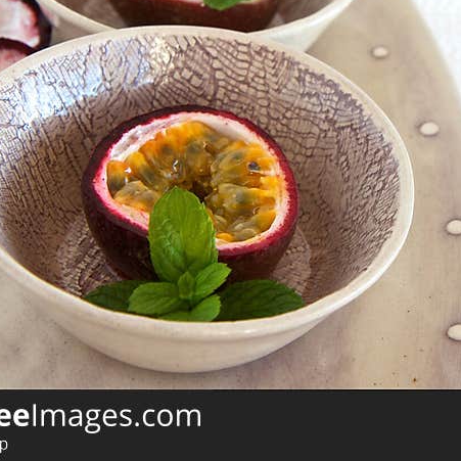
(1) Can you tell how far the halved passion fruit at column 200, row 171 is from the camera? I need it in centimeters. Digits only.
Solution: 42.8
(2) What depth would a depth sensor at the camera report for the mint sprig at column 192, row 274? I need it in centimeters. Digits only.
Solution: 39.2
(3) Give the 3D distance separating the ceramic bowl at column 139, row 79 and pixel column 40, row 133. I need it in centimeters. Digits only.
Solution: 3.1
